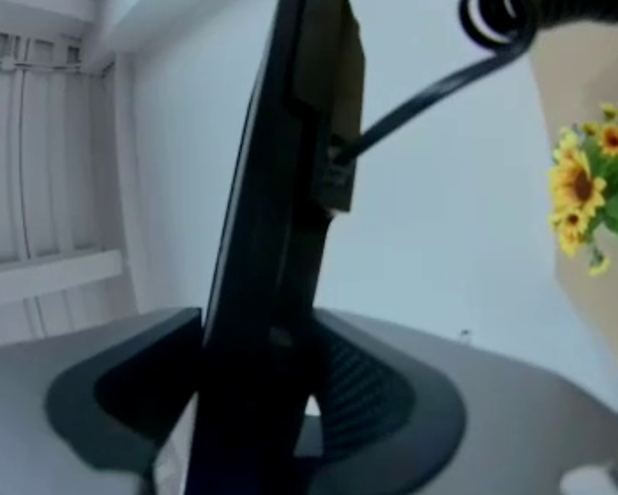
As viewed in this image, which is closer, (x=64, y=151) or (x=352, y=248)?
(x=352, y=248)

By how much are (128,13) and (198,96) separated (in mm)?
597

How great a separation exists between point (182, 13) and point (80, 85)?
914 millimetres

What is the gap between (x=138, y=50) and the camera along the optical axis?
107.0cm

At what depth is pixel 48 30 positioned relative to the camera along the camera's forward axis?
0.75 metres

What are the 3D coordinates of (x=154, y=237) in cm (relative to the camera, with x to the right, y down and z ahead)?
(-82.8, -2.5, 129.1)

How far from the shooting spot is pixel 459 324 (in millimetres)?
773

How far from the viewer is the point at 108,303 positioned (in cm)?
144.7

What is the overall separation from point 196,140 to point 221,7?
620mm

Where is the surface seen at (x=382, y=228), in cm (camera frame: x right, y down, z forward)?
(21.8, -5.1, 80.2)

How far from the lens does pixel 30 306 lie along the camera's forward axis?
1018mm

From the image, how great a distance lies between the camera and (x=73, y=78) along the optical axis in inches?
41.09

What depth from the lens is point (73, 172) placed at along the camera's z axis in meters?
1.17

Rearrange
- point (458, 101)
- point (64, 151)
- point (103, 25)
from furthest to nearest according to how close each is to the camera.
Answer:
point (64, 151), point (103, 25), point (458, 101)

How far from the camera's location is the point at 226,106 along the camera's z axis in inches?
36.20

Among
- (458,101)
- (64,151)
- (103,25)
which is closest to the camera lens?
(458,101)

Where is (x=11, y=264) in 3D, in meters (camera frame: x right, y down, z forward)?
(-1.510, 0.193, 0.886)

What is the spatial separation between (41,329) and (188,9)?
6.405 feet

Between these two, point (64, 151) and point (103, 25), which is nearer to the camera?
point (103, 25)

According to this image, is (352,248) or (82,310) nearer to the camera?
(352,248)

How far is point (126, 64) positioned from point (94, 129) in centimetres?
48.4

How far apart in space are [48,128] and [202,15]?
1.15 meters

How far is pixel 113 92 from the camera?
105.7 centimetres
